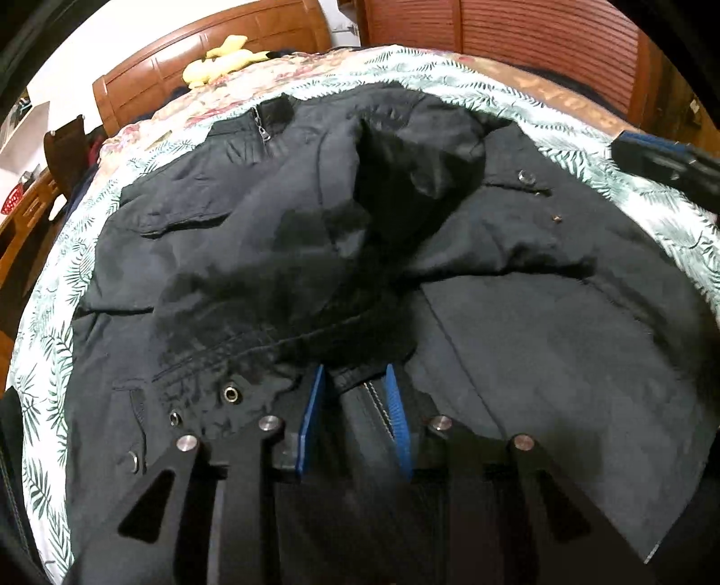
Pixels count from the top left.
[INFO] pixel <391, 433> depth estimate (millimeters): 105
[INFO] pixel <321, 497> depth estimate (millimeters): 89
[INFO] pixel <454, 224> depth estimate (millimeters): 150
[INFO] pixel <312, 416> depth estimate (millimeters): 81
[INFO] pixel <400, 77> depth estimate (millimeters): 479
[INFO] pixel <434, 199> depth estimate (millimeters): 146
